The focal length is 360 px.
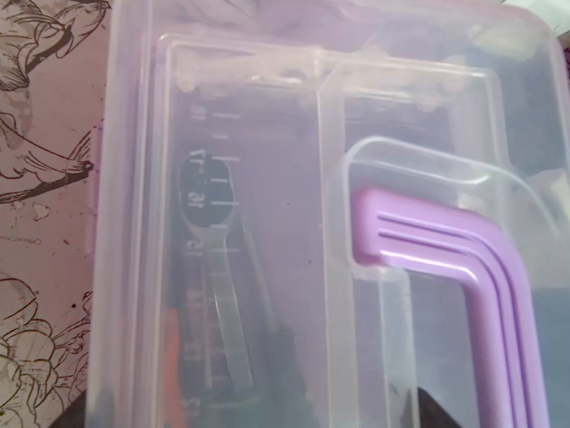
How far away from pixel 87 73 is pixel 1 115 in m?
0.05

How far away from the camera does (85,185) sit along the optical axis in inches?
7.03

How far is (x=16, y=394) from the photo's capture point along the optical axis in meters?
0.15

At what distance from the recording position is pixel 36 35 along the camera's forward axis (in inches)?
6.79

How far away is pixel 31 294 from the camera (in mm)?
159

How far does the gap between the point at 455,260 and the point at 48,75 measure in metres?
0.20

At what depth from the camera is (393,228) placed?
0.335 ft

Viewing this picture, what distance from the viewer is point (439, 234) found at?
0.344ft

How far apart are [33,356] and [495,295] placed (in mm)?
184

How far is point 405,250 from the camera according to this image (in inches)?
4.06

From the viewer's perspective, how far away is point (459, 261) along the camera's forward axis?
0.11 meters

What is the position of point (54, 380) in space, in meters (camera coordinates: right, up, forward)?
(-0.106, -0.072, 0.161)

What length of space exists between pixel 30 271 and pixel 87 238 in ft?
0.09

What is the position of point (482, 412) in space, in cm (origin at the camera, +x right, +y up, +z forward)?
(5.6, -5.2, 11.0)

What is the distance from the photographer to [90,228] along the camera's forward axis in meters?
0.18

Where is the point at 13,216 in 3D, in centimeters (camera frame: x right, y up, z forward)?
(-12.5, -0.1, 15.8)
